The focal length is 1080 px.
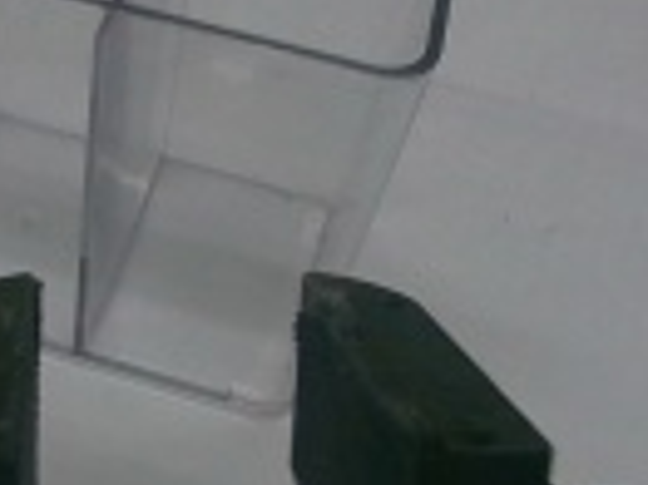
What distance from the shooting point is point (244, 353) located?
194 mm

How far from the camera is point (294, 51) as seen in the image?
142 mm

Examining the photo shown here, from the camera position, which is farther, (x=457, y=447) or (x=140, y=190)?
(x=140, y=190)

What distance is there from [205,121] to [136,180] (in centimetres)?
1.8

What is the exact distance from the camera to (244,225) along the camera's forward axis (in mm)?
168

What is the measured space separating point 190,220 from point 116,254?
18mm

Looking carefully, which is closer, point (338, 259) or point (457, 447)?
point (457, 447)

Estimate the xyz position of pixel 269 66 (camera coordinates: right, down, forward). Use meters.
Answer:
(-0.008, -0.023, 0.144)

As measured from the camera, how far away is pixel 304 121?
0.150 m

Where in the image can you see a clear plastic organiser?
(66, 27)

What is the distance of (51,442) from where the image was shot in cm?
19.3

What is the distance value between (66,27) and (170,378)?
8.2cm

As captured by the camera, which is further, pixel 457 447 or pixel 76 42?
pixel 76 42

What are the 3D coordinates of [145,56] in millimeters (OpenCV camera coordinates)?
(-24, -25, 146)

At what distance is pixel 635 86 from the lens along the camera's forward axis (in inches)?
11.69

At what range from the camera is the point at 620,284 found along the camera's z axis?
25.2cm

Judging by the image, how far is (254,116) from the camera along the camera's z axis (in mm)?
151
